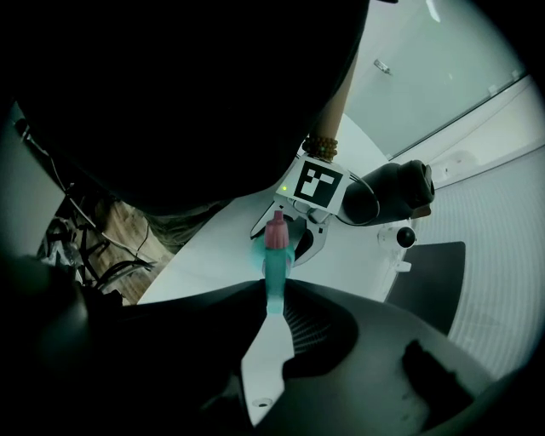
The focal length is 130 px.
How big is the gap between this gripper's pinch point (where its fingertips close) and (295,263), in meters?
0.131

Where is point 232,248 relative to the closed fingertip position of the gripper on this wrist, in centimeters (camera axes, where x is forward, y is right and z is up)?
(15.1, -8.0, -1.1)

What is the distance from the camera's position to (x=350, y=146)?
1.247 feet

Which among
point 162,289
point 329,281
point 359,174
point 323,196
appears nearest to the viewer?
point 323,196

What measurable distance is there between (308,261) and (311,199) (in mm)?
178

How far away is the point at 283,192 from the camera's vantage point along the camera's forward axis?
0.564 ft

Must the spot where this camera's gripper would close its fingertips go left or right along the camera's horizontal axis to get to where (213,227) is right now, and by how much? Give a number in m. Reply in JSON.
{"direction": "left", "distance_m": 0.120}

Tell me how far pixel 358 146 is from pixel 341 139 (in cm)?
8.1

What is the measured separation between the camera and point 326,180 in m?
0.148

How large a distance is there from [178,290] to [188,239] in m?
0.118

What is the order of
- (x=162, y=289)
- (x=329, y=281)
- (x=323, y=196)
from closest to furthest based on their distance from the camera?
1. (x=323, y=196)
2. (x=162, y=289)
3. (x=329, y=281)

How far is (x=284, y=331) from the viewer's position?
0.818ft

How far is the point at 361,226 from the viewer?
31.1 cm

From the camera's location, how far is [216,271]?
24.3 cm

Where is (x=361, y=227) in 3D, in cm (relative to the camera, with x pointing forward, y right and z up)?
(33.5, 25.6, -3.0)

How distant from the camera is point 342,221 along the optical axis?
1.049 feet

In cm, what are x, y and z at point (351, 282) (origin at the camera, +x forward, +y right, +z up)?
(30.3, 21.4, -18.0)

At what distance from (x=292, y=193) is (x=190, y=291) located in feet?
0.930

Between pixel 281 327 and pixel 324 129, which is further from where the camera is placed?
pixel 281 327

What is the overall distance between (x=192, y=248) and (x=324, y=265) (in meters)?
0.305

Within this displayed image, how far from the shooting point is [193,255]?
9.37 inches

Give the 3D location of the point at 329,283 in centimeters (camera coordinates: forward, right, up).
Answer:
(29.1, 14.2, -16.9)

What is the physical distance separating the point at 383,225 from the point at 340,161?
0.847 ft

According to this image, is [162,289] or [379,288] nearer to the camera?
[162,289]

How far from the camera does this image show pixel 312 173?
0.488 ft

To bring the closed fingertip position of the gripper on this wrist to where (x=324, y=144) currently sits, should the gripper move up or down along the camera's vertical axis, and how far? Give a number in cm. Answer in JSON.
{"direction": "up", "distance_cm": 17.3}
